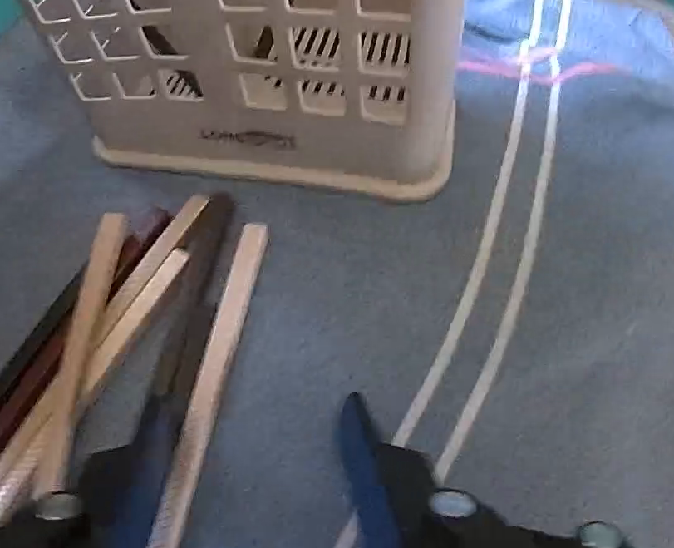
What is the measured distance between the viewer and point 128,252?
0.14 metres

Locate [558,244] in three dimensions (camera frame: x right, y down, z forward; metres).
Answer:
(0.066, -0.009, 0.142)

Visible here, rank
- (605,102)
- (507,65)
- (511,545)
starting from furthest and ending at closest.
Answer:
(507,65), (605,102), (511,545)

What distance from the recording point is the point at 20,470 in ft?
0.36

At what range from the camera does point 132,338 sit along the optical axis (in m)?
0.13

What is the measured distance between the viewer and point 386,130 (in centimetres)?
13.7

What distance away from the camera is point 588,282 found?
0.14 metres

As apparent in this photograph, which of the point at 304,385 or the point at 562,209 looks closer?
the point at 304,385

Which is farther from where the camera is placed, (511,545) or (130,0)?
(130,0)

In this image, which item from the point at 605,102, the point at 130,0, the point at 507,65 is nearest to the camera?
the point at 130,0

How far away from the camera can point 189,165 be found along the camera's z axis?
162 mm

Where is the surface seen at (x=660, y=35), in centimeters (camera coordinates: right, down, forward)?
(15.4, -10.8, 18.3)

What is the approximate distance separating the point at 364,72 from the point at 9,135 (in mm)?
151

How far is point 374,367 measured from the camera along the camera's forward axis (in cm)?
12.9

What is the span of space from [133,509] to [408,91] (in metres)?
0.11

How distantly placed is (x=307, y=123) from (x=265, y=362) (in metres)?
0.07

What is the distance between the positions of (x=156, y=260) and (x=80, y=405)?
48mm

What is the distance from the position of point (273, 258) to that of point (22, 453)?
9.1 centimetres

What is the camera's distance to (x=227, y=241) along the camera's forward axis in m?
0.15

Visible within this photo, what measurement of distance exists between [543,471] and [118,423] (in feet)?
0.36

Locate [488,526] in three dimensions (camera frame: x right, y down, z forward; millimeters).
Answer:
(27, 42, 77)

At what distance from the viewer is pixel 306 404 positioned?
124 mm

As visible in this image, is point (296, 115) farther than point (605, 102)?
No
